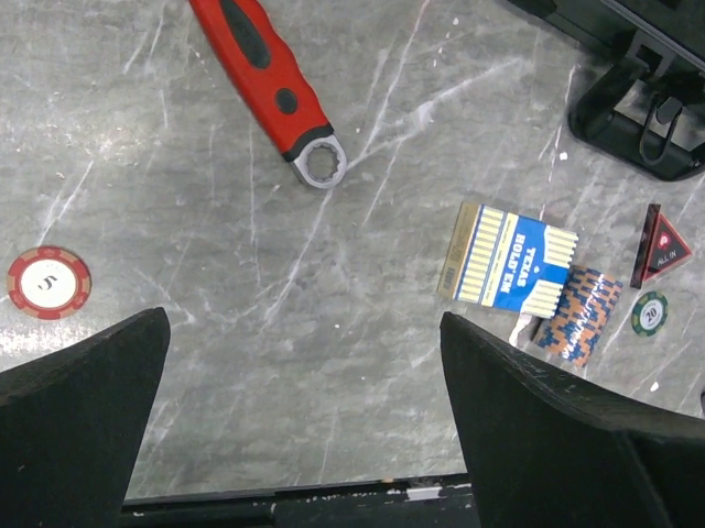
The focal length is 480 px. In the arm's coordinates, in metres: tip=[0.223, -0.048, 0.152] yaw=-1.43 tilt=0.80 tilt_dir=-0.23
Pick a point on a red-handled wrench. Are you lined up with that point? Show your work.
Red-handled wrench: pixel (256, 55)
Spot straight below the gripper: (229, 259)
Offset right in the image ≈ 0.014 m
Offset up in the image ≈ 0.112 m
Image right, in the arm's axes = (cos(yaw), sin(yaw)) = (cos(-1.43), sin(-1.43)) = (0.140, -0.990)
Image up, in the arm's axes = (-sin(yaw), cos(yaw)) = (0.990, 0.140)
Move = offset right × image right + offset up × image up = 0.014 × (0.140, -0.990) + 0.112 × (0.990, 0.140) = (0.113, 0.002) m
New position = tip + move = (0.223, -0.048) + (0.113, 0.002) = (0.336, -0.046) m
Distance to move = √(0.113² + 0.002²) = 0.113 m
Lined up (within 0.02 m)? 0.113 ≥ 0.02, so no
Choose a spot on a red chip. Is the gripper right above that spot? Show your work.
Red chip: pixel (49, 274)
Spot straight below the gripper: (229, 259)
Offset right in the image ≈ -0.096 m
Offset up in the image ≈ -0.004 m
Image right, in the arm's axes = (cos(yaw), sin(yaw)) = (cos(-1.43), sin(-1.43)) = (0.140, -0.990)
Image up, in the arm's axes = (-sin(yaw), cos(yaw)) = (0.990, 0.140)
Move = offset right × image right + offset up × image up = -0.096 × (0.140, -0.990) + (-0.004) × (0.990, 0.140) = (-0.017, 0.094) m
New position = tip + move = (0.223, -0.048) + (-0.017, 0.094) = (0.206, 0.046) m
Distance to move = √((-0.017)² + 0.094²) = 0.096 m
Lined up (within 0.02 m)? 0.096 ≥ 0.02, so no
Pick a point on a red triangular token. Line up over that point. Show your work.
Red triangular token: pixel (664, 250)
Spot straight below the gripper: (229, 259)
Offset right in the image ≈ 0.354 m
Offset up in the image ≈ -0.005 m
Image right, in the arm's axes = (cos(yaw), sin(yaw)) = (cos(-1.43), sin(-1.43)) = (0.140, -0.990)
Image up, in the arm's axes = (-sin(yaw), cos(yaw)) = (0.990, 0.140)
Move = offset right × image right + offset up × image up = 0.354 × (0.140, -0.990) + (-0.005) × (0.990, 0.140) = (0.045, -0.351) m
New position = tip + move = (0.223, -0.048) + (0.045, -0.351) = (0.268, -0.399) m
Distance to move = √(0.045² + (-0.351)²) = 0.354 m
Lined up before moving (within 0.02 m)? 0.354 ≥ 0.02, so no
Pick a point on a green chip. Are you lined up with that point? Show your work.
Green chip: pixel (648, 316)
Spot straight below the gripper: (229, 259)
Offset right in the image ≈ 0.357 m
Offset up in the image ≈ -0.064 m
Image right, in the arm's axes = (cos(yaw), sin(yaw)) = (cos(-1.43), sin(-1.43)) = (0.140, -0.990)
Image up, in the arm's axes = (-sin(yaw), cos(yaw)) = (0.990, 0.140)
Move = offset right × image right + offset up × image up = 0.357 × (0.140, -0.990) + (-0.064) × (0.990, 0.140) = (-0.013, -0.362) m
New position = tip + move = (0.223, -0.048) + (-0.013, -0.362) = (0.210, -0.410) m
Distance to move = √((-0.013)² + (-0.362)²) = 0.362 m
Lined up (within 0.02 m)? 0.362 ≥ 0.02, so no
